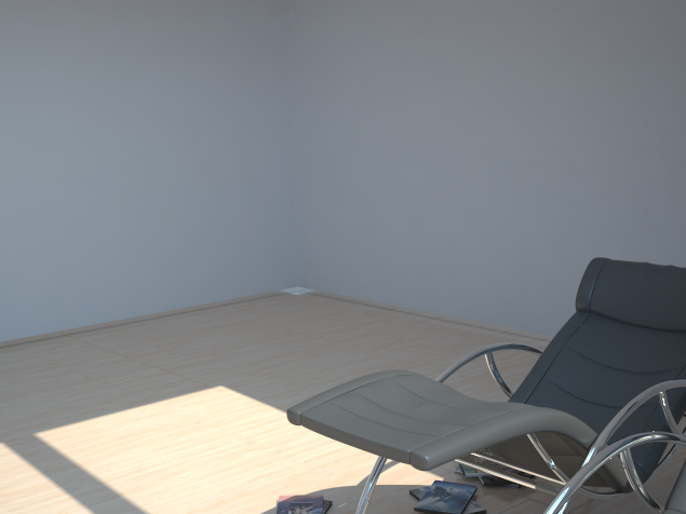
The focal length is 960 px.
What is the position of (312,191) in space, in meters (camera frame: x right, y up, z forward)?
(-0.27, 0.57, 8.39)

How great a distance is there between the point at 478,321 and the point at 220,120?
2685mm

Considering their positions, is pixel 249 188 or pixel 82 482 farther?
pixel 249 188

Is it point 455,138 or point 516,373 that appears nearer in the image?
point 516,373

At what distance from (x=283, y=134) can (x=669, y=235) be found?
11.9 feet

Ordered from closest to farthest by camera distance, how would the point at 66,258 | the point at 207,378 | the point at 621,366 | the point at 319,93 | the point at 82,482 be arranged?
1. the point at 621,366
2. the point at 82,482
3. the point at 207,378
4. the point at 66,258
5. the point at 319,93

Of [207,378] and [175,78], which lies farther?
[175,78]

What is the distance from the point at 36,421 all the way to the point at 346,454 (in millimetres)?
1763

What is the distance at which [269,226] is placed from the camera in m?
8.40

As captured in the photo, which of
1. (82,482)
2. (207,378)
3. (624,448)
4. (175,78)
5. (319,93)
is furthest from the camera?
(319,93)

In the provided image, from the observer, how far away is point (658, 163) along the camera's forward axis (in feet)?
19.7

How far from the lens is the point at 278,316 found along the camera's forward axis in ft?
25.2

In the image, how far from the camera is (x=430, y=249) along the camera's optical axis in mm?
7473

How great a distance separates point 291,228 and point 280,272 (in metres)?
0.41

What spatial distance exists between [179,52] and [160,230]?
144 centimetres

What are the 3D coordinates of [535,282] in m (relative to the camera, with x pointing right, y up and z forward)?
(1.35, -0.18, 6.80)

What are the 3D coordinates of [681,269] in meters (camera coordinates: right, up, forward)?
(1.43, -0.05, 4.13)

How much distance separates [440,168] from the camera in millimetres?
7295

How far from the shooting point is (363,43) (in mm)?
7721

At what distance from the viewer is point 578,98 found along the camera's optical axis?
6355 millimetres

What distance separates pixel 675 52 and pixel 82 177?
4213 mm

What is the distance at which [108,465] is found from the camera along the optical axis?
4.54 m

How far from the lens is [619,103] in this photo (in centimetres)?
614
